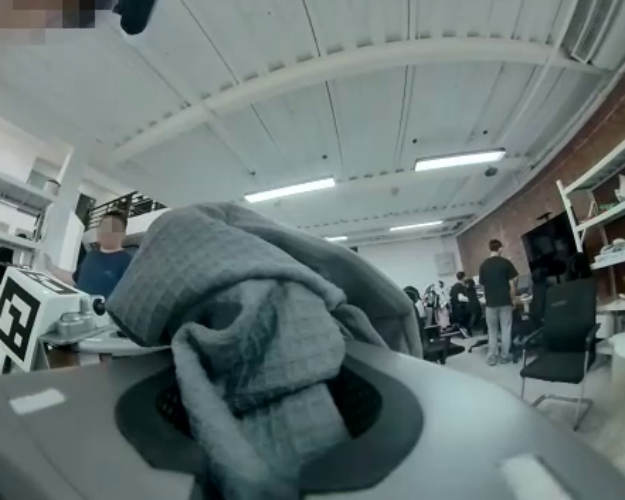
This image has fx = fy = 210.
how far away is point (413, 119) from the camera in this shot 2.1 m
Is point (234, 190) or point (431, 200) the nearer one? point (234, 190)
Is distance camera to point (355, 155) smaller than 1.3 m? no
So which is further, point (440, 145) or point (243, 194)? point (243, 194)
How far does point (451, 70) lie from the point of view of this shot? 1.4 m
